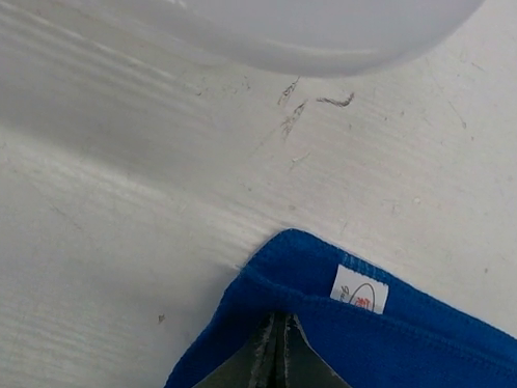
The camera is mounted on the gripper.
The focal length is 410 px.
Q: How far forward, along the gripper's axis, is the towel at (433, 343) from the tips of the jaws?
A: 0.006 m
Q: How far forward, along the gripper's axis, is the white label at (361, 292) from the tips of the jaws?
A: 0.018 m
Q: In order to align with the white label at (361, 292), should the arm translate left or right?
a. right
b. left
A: a
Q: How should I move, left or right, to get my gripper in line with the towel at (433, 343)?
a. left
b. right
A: b
